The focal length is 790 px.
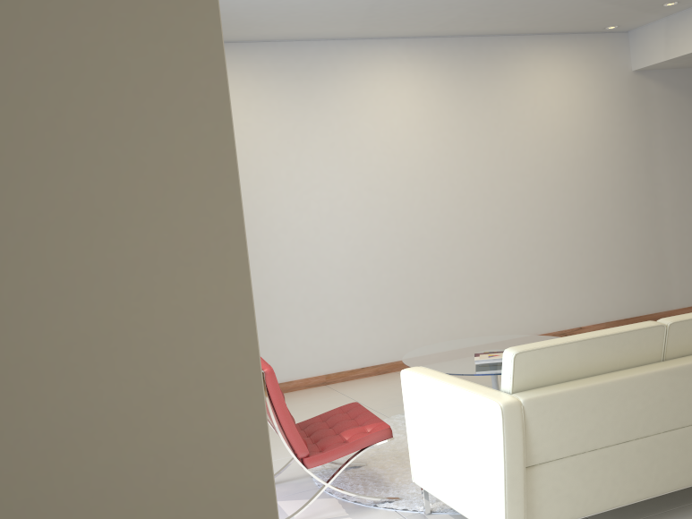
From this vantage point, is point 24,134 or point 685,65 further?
point 685,65

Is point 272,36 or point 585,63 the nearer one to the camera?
point 272,36

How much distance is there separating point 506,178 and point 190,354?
282 inches

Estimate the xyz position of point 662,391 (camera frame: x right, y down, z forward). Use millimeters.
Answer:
(1348, 563, 3371)

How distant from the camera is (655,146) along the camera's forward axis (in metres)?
8.65

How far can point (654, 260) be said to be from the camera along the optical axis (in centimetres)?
866

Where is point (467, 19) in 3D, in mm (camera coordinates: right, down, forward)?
(1110, -2191, 7144)

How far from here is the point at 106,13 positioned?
1.11 metres

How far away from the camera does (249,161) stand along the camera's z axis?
23.3ft

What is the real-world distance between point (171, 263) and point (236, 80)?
6171mm

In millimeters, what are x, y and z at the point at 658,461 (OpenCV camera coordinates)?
(1361, 879, 3450)

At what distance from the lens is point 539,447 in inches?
126

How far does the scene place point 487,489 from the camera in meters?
3.28

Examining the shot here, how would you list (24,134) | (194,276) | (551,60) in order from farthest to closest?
(551,60) > (194,276) > (24,134)

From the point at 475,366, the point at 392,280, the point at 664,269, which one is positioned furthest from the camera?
the point at 664,269

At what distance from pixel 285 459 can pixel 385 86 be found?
152 inches

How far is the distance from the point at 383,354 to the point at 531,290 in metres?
1.75

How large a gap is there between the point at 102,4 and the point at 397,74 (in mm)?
6684

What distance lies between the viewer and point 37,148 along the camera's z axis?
1080 mm

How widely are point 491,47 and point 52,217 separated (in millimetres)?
7401

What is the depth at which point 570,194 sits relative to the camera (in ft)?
27.1

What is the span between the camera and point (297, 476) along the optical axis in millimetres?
4837
